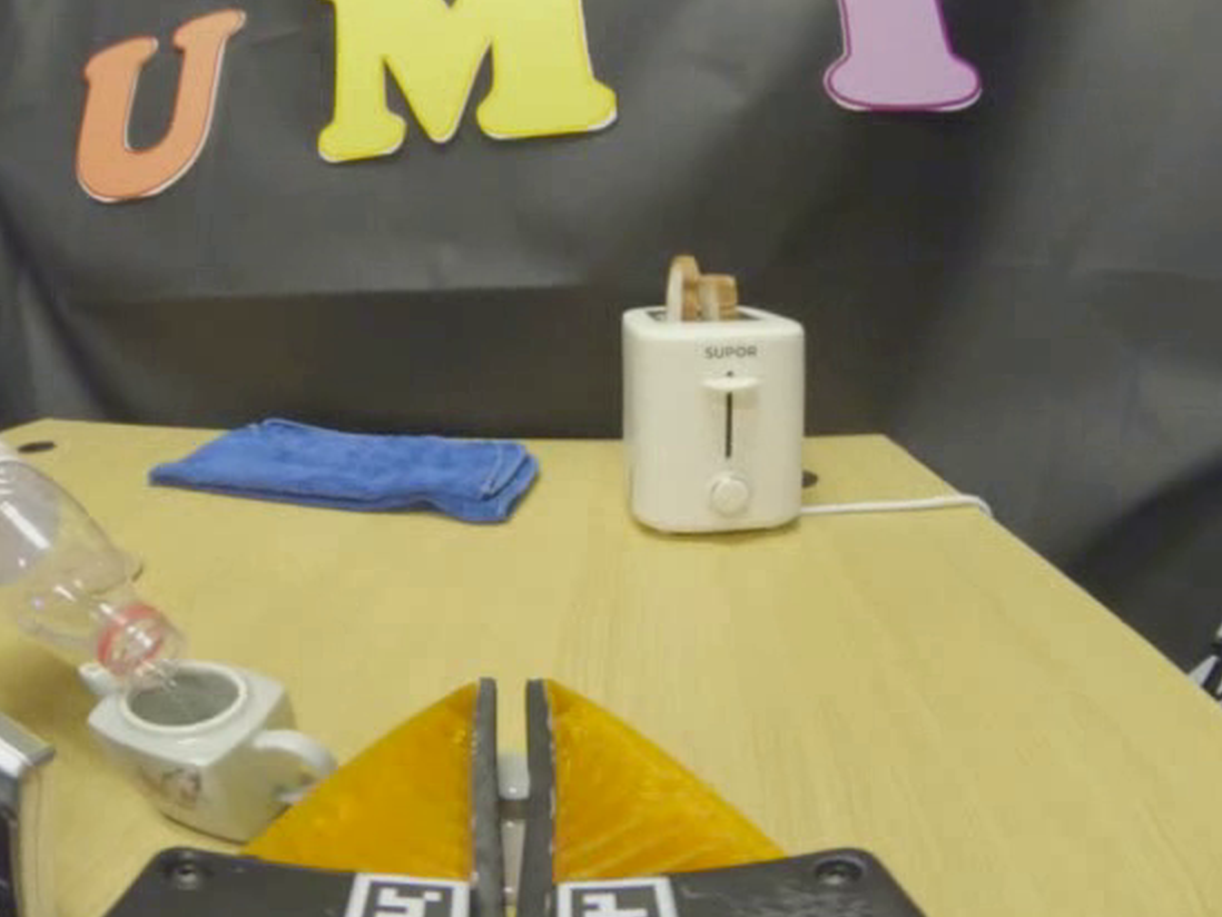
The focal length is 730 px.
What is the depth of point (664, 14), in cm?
63.8
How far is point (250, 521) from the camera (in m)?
0.567
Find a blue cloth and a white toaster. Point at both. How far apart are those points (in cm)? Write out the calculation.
Blue cloth: at (303, 464), depth ≈ 66.8 cm
White toaster: at (708, 370), depth ≈ 47.9 cm
Gap in the image plane ≈ 33.6 cm
Depth gap = 66.8 − 47.9 = 18.9 cm
Total distance = √(gap in the image plane² + depth gap²) = √(33.6² + 18.9²) = 38.6 cm
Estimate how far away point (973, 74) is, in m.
0.529
